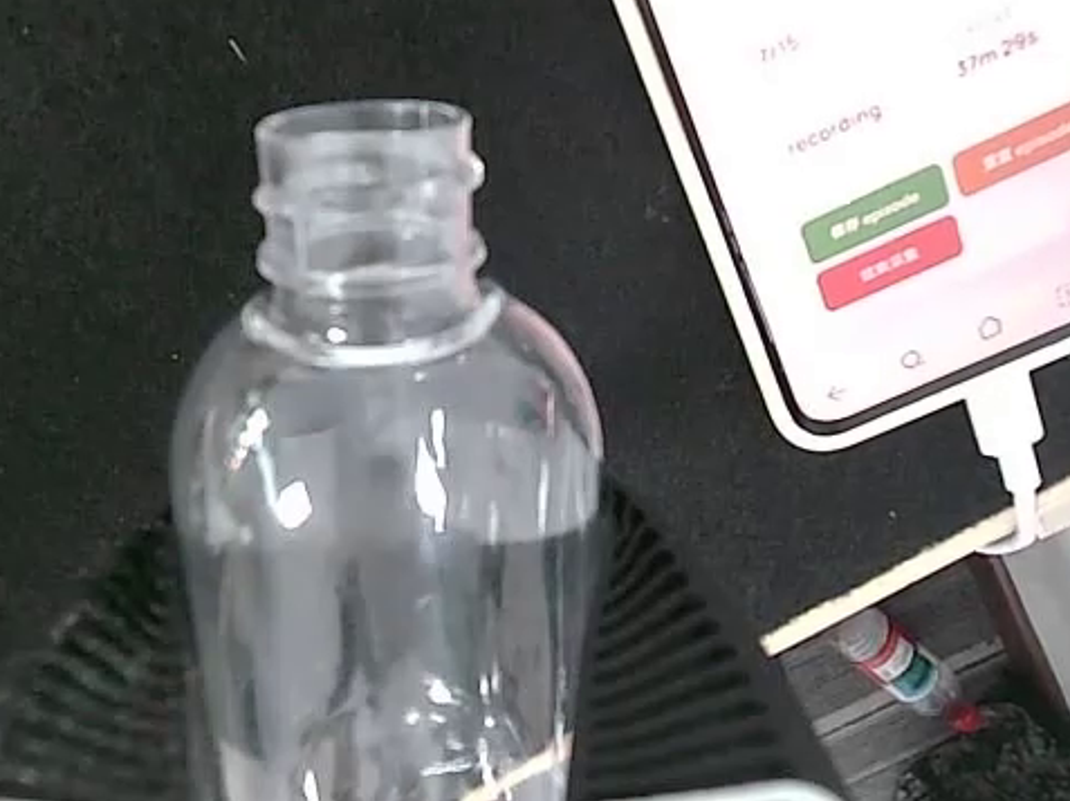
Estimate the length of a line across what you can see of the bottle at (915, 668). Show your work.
True size ≈ 7.6 cm
Opposite edges: (892, 697), (928, 653)
Size in pixels = √((928 - 892)² + (697 - 653)²) = 57 px
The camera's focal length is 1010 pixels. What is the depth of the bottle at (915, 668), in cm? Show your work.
Distance from the camera = focal length · true size / size in pixels = 1010 · 7.6 / 57 = 134.7 cm
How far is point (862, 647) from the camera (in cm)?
139.4
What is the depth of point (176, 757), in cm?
9.3
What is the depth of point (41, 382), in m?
0.178
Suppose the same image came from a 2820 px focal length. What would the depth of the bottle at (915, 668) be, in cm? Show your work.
Distance from the camera = focal length · true size / size in pixels = 2820 · 7.6 / 57 = 376.0 cm
